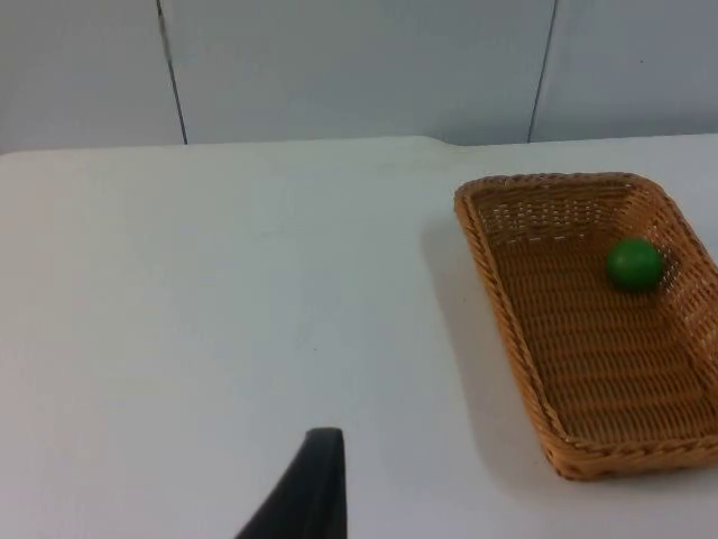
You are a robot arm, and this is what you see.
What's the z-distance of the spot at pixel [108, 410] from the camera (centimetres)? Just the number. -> 51.5
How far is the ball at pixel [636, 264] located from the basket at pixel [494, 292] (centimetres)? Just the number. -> 14.0
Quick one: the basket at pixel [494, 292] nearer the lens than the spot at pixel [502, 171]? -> yes
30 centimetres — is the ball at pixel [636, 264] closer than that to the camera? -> no
